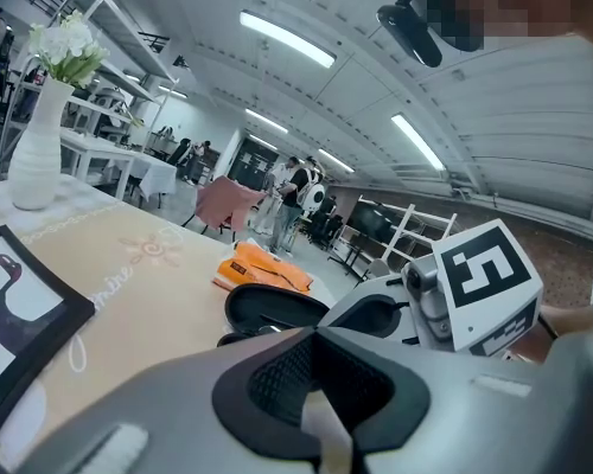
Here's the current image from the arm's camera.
dist the beige cloth seen at column 160, row 289 to point column 448, row 282	1.0 feet
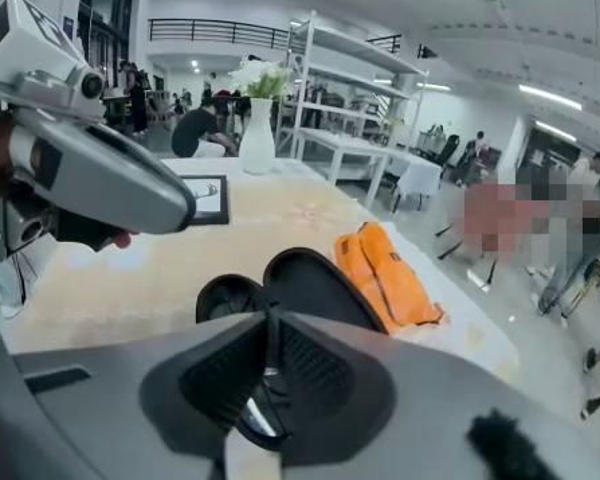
dist point column 232, row 50 to the case seen at column 298, row 269	26.0 feet
